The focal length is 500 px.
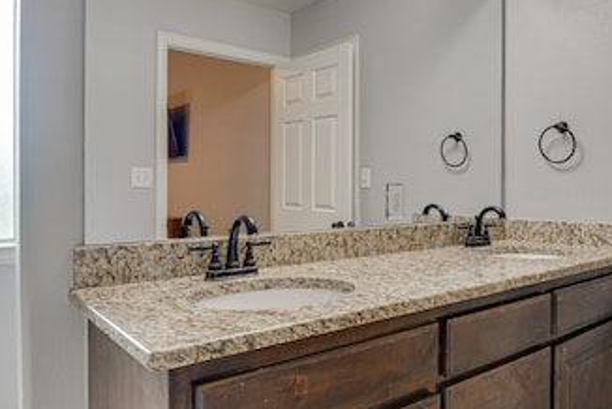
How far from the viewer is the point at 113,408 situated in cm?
113

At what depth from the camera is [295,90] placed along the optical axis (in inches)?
68.6

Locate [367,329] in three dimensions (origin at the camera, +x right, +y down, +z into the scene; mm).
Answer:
(133, 258, 1045)

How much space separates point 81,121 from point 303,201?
0.74m

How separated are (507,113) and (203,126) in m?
1.40

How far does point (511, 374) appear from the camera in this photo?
4.38 feet

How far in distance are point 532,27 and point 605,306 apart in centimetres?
121

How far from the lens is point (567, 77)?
6.43 feet

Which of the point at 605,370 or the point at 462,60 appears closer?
the point at 605,370

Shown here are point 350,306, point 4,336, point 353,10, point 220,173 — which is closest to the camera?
point 350,306

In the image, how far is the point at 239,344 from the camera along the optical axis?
0.87 meters

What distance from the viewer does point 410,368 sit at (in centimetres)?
111

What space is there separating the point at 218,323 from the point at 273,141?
0.84 meters

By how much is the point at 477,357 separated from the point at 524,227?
3.48ft

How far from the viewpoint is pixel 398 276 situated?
1.40 m

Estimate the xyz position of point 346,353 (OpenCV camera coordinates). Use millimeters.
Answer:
(86, 295, 1006)

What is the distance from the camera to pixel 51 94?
123 centimetres

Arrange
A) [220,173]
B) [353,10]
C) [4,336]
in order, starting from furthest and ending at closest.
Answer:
1. [4,336]
2. [353,10]
3. [220,173]

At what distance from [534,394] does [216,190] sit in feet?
3.61

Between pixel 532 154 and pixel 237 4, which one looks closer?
pixel 237 4

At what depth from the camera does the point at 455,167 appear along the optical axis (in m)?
2.10

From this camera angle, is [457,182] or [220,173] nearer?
[220,173]

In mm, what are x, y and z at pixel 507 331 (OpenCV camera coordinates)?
(552, 341, 1323)
